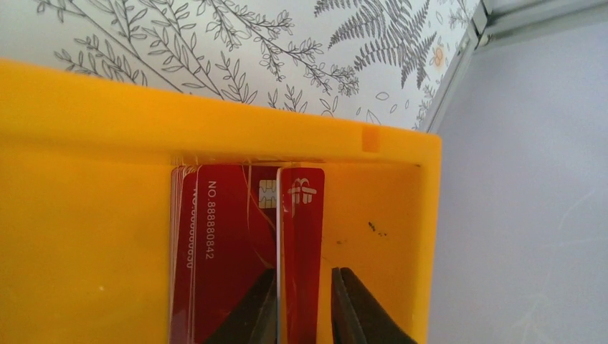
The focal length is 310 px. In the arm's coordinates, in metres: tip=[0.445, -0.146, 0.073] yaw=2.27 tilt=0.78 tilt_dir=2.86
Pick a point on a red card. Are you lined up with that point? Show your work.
Red card: at (302, 180)
Spot straight below the gripper: (274, 266)
Gap right in the image ≈ 0.012 m
Gap up in the image ≈ 0.030 m
Image right, in the arm's axes = (cos(yaw), sin(yaw)) = (cos(2.27), sin(2.27)) = (-0.644, 0.765)
Image up, in the arm's axes = (-sin(yaw), cos(yaw)) = (-0.765, -0.644)
Move = gap right × image right + gap up × image up = 0.012 × (-0.644, 0.765) + 0.030 × (-0.765, -0.644) = (-0.031, -0.010) m
New position = tip + move = (0.445, -0.146) + (-0.031, -0.010) = (0.414, -0.156) m
Length of the move = √((-0.031)² + (-0.010)²) = 0.033 m
Lined up (within 0.02 m)? 0.033 ≥ 0.02, so no
